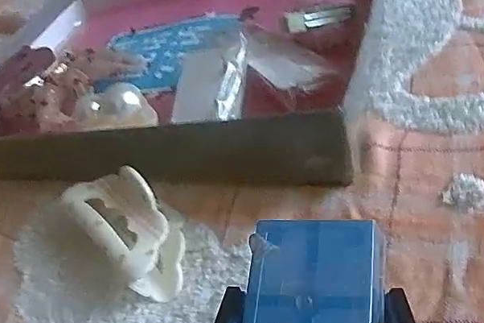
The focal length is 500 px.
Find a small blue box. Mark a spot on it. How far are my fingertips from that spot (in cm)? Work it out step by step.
Where the fingertips would meet: at (318, 317), depth ≈ 12.9 cm
Small blue box: at (316, 297), depth ≈ 10.6 cm
Ahead = object depth - fingertip depth = 10.6 - 12.9 = -2.3 cm
Right of the fingertips ≈ -0.1 cm
Down from the fingertips ≈ -1.1 cm
Distance = √(ahead² + right² + down²) = √((-2.3)² + (-0.1)² + (-1.1)²) = 2.6 cm
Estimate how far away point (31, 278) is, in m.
0.227
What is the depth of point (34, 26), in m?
0.375
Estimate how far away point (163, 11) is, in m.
0.383
